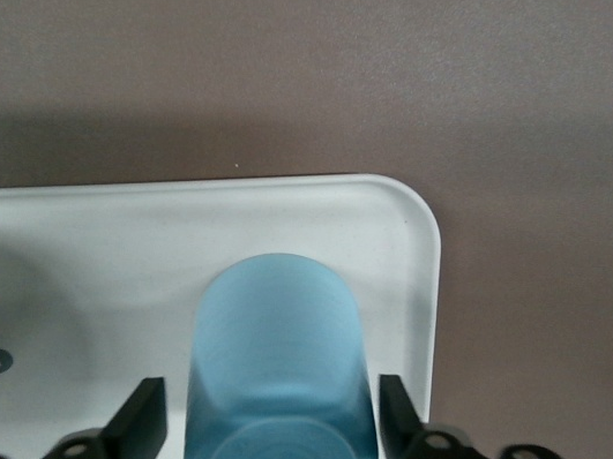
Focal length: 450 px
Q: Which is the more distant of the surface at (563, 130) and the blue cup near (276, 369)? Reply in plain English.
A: Of the two, the surface at (563, 130) and the blue cup near (276, 369), the farther is the surface at (563, 130).
